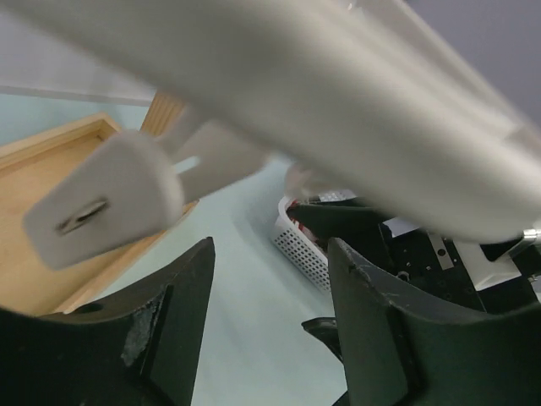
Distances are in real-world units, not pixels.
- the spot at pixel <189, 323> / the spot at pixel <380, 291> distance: 6 cm.
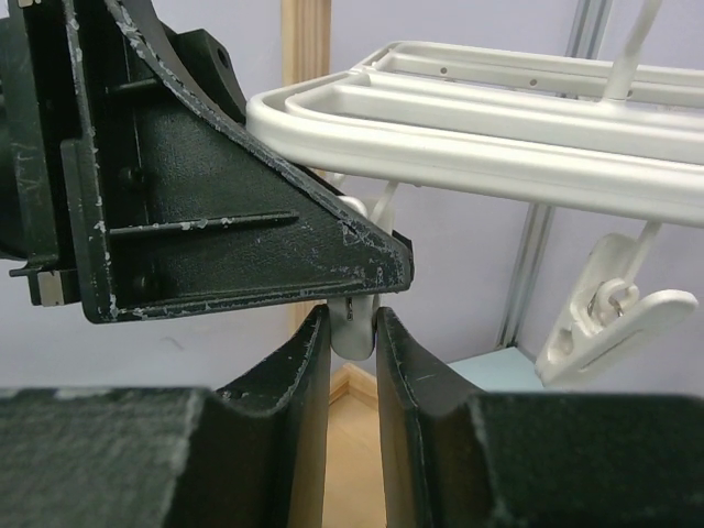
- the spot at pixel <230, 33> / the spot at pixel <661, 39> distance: 52 cm.
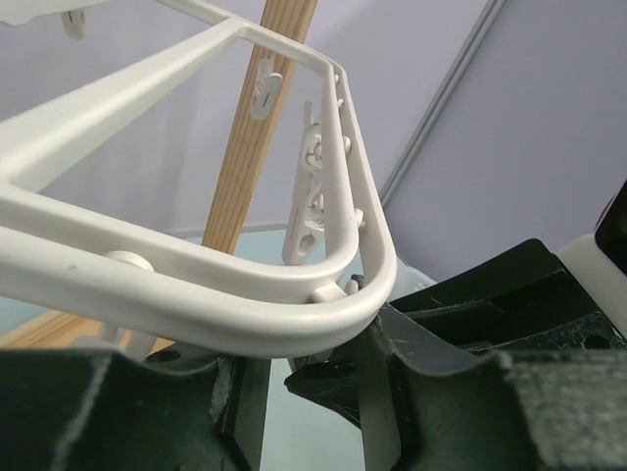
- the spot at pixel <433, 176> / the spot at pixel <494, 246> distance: 25 cm.
